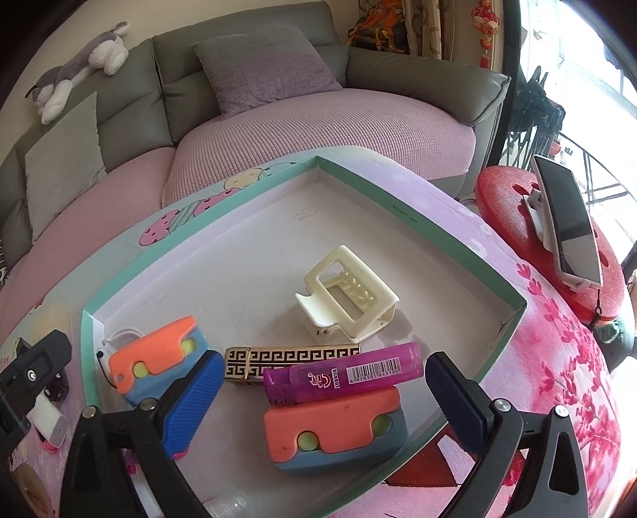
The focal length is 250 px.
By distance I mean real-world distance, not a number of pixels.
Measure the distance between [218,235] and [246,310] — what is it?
92 millimetres

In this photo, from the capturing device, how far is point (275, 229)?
0.702 ft

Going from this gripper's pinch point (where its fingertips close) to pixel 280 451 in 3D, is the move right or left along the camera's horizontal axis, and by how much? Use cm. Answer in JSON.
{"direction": "left", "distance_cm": 2.2}

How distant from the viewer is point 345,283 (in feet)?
0.472

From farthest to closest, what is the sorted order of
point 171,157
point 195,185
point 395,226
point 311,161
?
1. point 171,157
2. point 195,185
3. point 311,161
4. point 395,226

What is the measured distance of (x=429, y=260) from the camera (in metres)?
0.177

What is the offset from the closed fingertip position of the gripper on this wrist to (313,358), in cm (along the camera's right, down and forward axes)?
(-0.7, 0.5, 0.1)

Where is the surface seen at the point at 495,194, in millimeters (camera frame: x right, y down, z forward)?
(225, -114, 248)

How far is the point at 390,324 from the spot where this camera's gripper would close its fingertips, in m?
0.049

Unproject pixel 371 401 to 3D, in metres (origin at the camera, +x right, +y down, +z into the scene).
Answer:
(0.024, 0.059, 0.109)

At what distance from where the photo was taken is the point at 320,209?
223 millimetres

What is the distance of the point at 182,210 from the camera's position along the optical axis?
10.49 inches

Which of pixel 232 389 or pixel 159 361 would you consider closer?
pixel 159 361

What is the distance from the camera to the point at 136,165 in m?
0.494

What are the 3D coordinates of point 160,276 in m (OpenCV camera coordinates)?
(-0.156, -0.005, 0.198)

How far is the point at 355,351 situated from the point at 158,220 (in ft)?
0.973

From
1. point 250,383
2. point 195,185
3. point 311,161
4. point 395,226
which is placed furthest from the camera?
point 195,185

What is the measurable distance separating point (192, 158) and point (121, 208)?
0.176 m

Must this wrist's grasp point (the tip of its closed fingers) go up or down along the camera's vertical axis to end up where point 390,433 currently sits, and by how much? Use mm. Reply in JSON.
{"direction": "down", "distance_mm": 38}

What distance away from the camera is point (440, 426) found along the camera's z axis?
0.094m

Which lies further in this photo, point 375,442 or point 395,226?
point 395,226

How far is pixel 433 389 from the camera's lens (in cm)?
9.5

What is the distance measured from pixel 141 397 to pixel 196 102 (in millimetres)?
883

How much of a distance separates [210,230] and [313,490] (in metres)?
0.221

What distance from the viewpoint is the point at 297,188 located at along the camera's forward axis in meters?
0.239

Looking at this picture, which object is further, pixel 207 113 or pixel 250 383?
pixel 207 113
